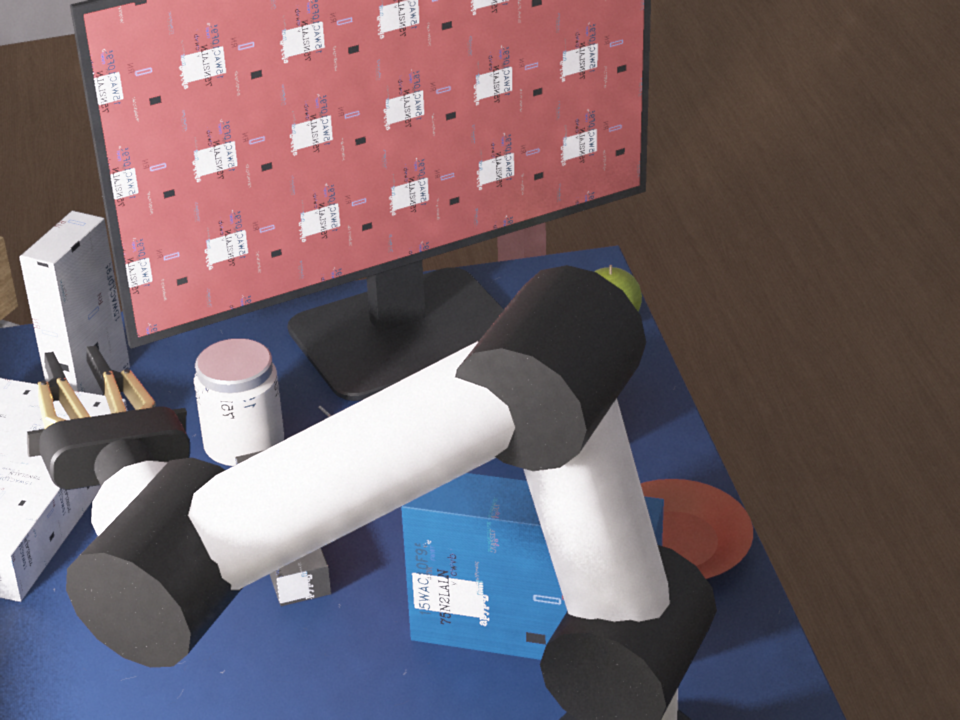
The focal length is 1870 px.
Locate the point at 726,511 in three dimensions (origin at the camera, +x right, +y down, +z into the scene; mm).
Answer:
(231, 142, 1754)

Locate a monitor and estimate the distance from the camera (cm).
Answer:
[350, 157], 186.1 cm

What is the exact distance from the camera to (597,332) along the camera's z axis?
1.27m

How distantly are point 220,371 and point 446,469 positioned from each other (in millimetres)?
573

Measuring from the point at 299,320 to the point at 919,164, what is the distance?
2.02m

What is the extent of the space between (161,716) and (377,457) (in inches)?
17.53

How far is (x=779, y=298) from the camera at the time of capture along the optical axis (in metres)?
3.35

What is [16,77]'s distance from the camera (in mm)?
4127

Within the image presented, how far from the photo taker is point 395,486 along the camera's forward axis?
50.03 inches

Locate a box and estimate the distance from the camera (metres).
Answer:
(75,298), 1.862 metres

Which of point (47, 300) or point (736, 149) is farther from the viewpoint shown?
point (736, 149)

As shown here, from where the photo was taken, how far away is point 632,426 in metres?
1.88

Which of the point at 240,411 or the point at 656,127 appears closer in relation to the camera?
the point at 240,411

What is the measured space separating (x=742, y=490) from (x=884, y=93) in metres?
1.35

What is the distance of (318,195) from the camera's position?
1867mm

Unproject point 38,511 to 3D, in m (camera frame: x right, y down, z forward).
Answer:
(-0.404, 0.139, 1.716)

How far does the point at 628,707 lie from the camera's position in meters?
1.38

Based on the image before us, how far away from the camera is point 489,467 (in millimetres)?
1837

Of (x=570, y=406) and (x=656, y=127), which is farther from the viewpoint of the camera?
(x=656, y=127)
